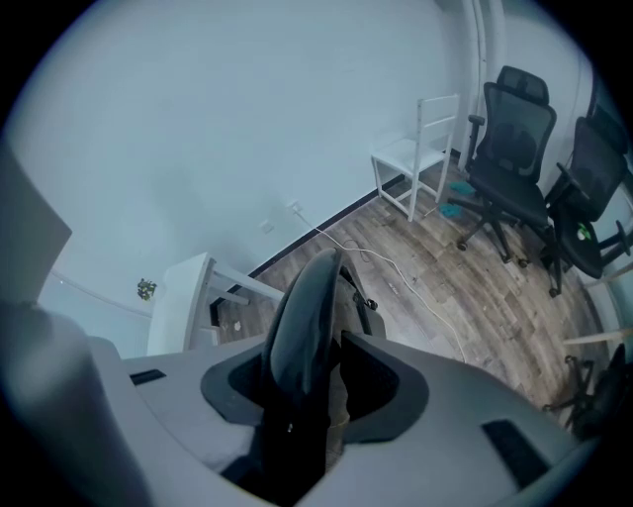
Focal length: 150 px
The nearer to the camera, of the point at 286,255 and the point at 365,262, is the point at 365,262.
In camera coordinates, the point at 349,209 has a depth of 130.3 centimetres.
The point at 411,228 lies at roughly 105.4 centimetres from the camera.
